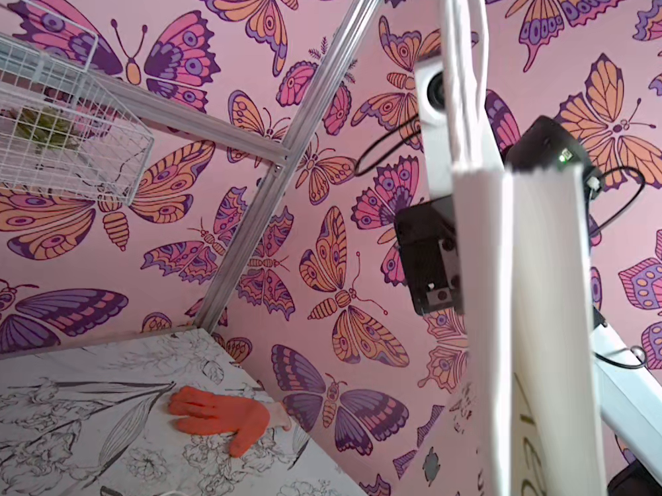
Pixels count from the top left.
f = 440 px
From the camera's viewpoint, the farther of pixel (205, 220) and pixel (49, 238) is pixel (205, 220).
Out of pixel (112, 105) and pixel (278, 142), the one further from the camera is pixel (278, 142).
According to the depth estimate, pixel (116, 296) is 857 mm from the camera.
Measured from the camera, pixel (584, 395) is 73 mm away.
